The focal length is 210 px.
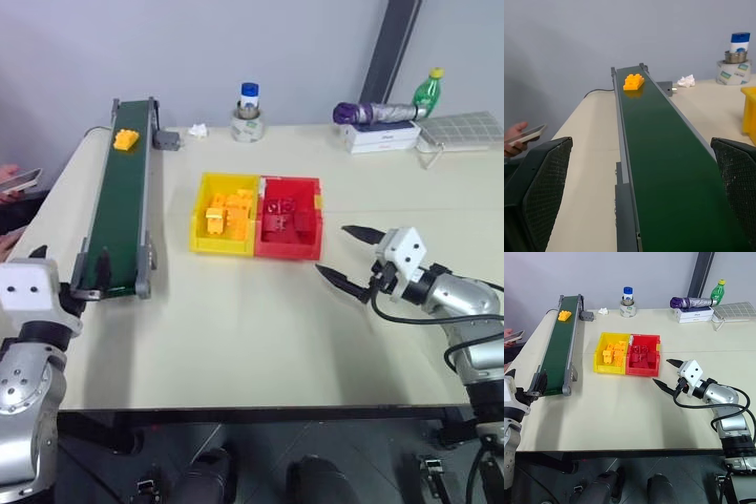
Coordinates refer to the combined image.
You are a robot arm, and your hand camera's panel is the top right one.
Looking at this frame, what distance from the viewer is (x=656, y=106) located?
331mm

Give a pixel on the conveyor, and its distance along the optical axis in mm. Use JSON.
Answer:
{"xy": [665, 157], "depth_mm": 197}

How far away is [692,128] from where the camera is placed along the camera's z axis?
0.811 ft

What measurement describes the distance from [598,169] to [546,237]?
25.3cm

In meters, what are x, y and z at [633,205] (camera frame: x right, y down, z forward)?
(0.003, 0.054, 0.140)

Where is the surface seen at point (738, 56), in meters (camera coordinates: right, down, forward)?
(0.301, -0.192, 0.584)

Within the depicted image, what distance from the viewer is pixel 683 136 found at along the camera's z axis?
23.0 centimetres

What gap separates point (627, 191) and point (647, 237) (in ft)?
0.12

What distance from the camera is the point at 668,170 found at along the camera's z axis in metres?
0.18

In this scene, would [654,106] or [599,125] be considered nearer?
[654,106]

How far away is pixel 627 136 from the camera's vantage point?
0.800 feet

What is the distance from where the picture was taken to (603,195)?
0.876ft

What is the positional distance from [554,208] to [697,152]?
0.507ft

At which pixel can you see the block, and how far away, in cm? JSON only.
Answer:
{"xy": [633, 82], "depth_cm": 44.6}

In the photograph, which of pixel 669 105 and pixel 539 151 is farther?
pixel 669 105

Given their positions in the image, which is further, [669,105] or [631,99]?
[631,99]

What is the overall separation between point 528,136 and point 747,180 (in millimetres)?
686

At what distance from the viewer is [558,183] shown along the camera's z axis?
0.274 ft

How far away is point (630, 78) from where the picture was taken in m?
0.46
